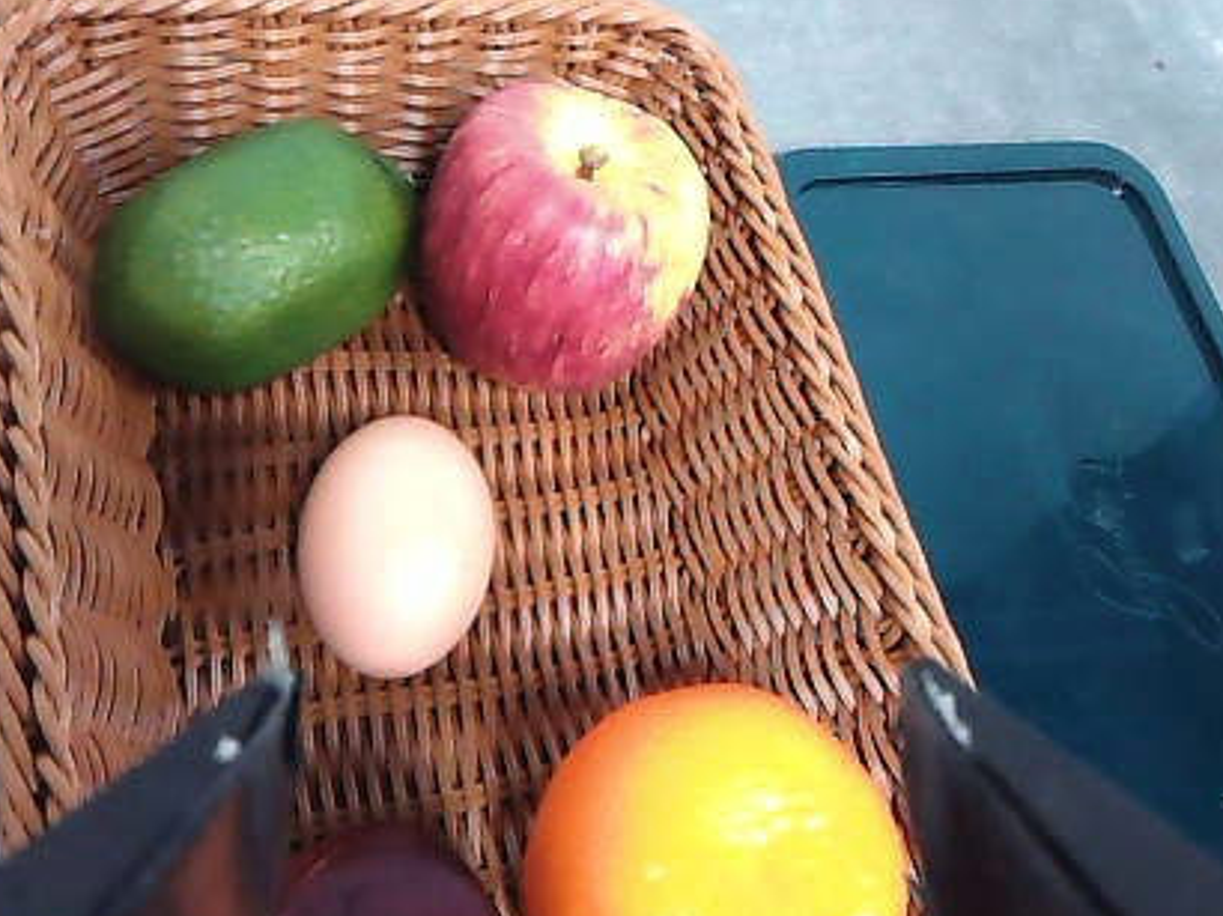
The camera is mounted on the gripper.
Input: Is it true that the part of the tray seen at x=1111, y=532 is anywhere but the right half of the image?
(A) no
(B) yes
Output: (A) no
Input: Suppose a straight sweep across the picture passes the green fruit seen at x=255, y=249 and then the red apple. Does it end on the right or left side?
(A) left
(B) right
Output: (B) right
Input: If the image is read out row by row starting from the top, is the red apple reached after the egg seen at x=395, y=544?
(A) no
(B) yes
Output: (A) no
